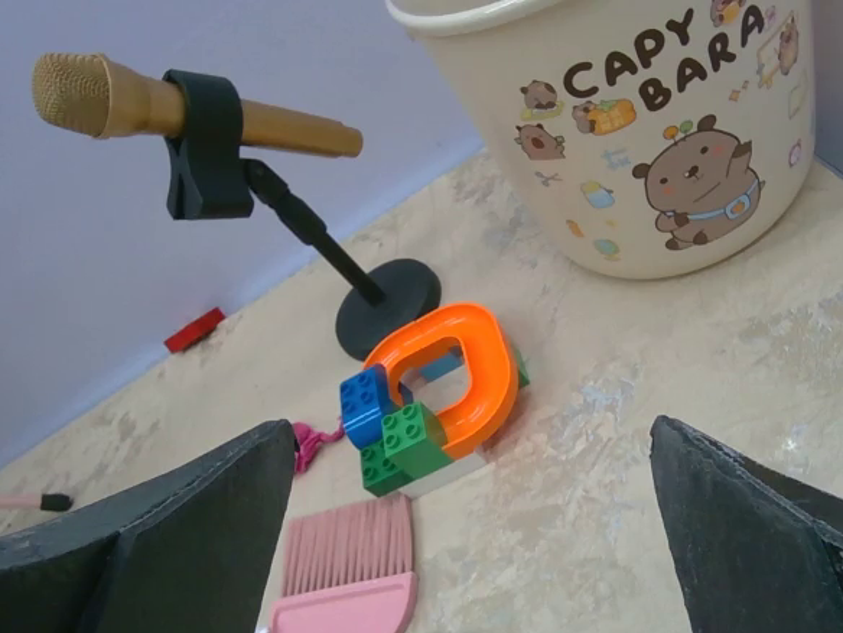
How far must the jaws travel forward to reach the level of the cream bucket located at column 601, row 159 (cm)?
Answer:
To be level with the cream bucket located at column 601, row 159, the gripper must still advance 24.3 cm.
In this wrist-cam shot, is the cream bucket located at column 601, row 159 on the left or the right side of the fingers?
Answer:
The cream bucket located at column 601, row 159 lies to the gripper's right.
